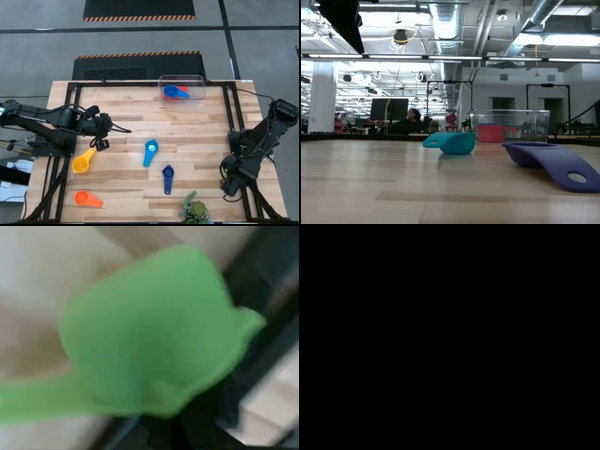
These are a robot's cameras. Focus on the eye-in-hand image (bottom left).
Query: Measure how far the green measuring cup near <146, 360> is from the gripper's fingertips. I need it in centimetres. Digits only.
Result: 2.5
